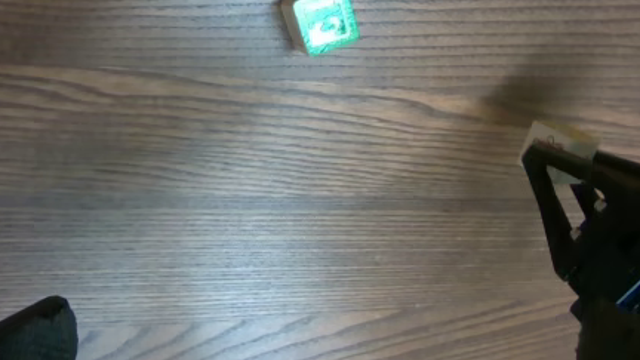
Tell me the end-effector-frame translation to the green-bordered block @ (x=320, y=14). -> right 0.1 centimetres, up 2.9 centimetres, forward 18.1 centimetres
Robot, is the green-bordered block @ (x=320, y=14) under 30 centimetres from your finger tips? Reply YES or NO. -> YES
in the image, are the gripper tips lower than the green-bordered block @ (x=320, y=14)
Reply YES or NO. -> YES
